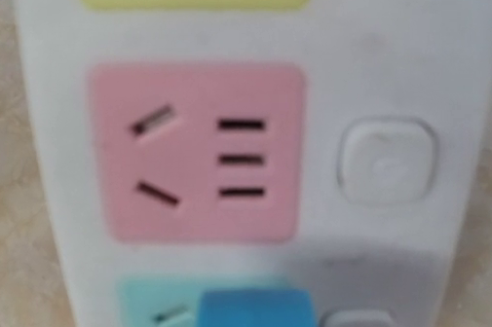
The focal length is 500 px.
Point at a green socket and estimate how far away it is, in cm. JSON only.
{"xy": [151, 315], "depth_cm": 9.3}
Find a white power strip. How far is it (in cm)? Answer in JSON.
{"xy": [410, 18], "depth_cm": 7.1}
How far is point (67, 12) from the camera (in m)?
0.070
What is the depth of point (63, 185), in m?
0.082
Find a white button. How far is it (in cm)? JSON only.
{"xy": [387, 163], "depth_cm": 8.0}
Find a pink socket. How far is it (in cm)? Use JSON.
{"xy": [197, 154], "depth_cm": 7.9}
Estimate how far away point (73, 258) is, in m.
0.088
